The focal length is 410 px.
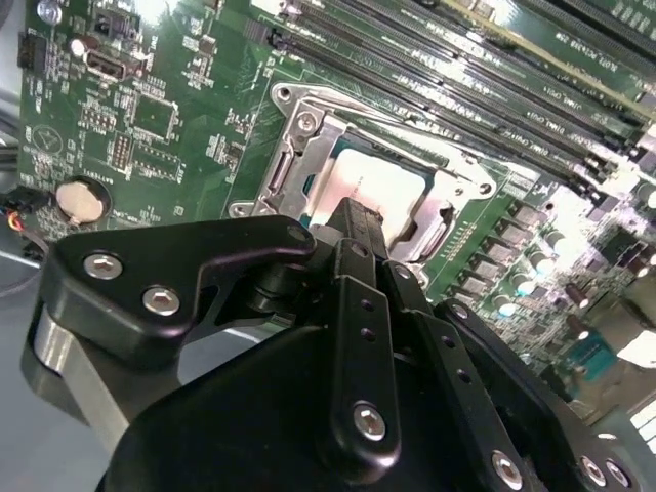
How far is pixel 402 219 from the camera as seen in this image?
0.179 m

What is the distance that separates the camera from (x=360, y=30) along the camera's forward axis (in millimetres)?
146

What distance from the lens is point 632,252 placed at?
18.2cm

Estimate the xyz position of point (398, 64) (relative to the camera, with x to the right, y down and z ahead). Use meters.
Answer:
(0.027, -0.067, 0.152)

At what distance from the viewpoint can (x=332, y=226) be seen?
0.154 metres

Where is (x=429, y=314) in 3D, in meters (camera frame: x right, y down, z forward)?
(0.029, 0.020, 0.114)

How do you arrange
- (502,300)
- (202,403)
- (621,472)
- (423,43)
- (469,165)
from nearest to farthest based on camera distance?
(202,403) < (621,472) < (423,43) < (469,165) < (502,300)

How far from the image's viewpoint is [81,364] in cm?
6.9

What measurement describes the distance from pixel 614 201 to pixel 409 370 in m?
0.127

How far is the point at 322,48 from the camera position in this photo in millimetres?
149

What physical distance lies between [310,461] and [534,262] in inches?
6.60

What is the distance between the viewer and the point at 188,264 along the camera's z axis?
0.083m

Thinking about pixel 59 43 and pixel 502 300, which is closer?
pixel 59 43

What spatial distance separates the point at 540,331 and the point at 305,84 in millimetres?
178

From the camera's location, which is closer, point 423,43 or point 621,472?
point 621,472

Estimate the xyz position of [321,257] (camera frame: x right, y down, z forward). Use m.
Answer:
(-0.002, 0.004, 0.120)

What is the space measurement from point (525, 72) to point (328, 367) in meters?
0.139

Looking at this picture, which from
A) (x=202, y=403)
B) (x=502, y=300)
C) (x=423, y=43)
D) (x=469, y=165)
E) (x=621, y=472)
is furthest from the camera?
(x=502, y=300)

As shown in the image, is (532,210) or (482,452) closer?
(482,452)

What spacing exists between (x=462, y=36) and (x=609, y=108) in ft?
0.218

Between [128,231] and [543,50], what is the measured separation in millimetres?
154

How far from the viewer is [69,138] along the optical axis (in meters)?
0.171

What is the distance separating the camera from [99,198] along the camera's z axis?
0.180 meters
